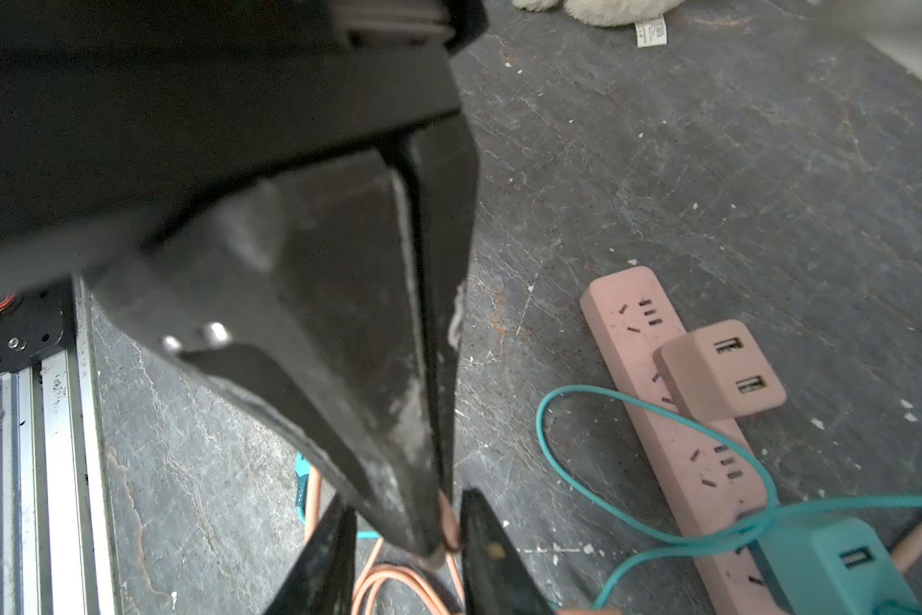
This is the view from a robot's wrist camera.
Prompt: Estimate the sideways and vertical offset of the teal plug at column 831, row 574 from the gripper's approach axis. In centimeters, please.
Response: right by 16.7 / down by 7.0

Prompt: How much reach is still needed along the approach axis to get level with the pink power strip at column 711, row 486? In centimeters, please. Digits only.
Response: 7.3

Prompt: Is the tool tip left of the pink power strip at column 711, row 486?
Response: Yes

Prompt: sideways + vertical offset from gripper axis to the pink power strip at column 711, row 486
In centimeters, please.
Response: right by 16.2 / down by 8.7

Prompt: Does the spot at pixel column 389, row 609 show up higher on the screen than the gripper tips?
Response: No

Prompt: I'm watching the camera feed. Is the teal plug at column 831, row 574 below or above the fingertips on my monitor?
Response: Below

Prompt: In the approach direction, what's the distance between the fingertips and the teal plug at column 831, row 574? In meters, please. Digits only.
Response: 0.023

